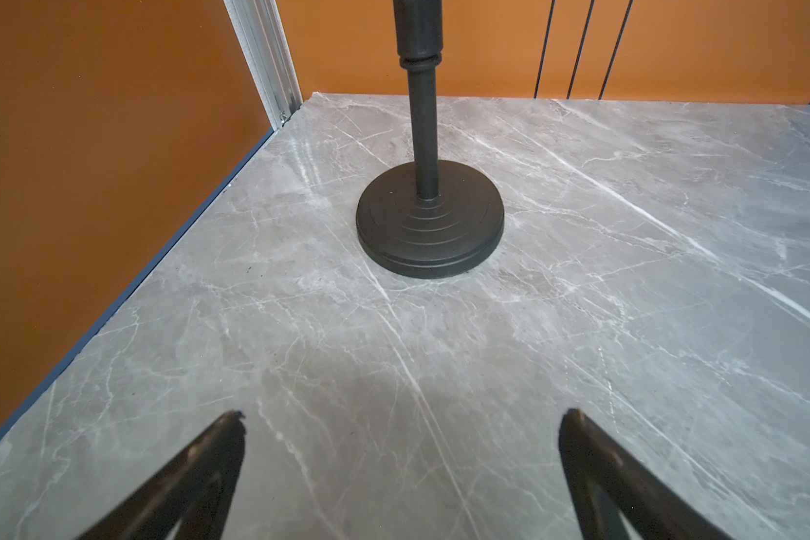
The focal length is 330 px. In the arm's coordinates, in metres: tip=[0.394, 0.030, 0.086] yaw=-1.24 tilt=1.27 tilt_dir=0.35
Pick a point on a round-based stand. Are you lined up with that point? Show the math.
Round-based stand: pixel (425, 238)
Going straight down, the gripper lands at: (414, 488)
Error right in the image ≈ 0.012 m
Error up in the image ≈ 0.128 m
Image right, in the arm's axes = (cos(yaw), sin(yaw)) = (cos(-1.24), sin(-1.24)) = (0.325, -0.946)
Image up, in the arm's axes = (-sin(yaw), cos(yaw)) = (0.946, 0.325)
Move = error right · image right + error up · image up = 0.012 · (0.325, -0.946) + 0.128 · (0.946, 0.325) = (0.125, 0.030) m
New position = tip + move = (0.394, 0.030) + (0.125, 0.030) = (0.519, 0.060) m
Distance to move = √(0.125² + 0.030²) = 0.129 m
Lined up (within 0.02 m)? 0.129 ≥ 0.02, so no
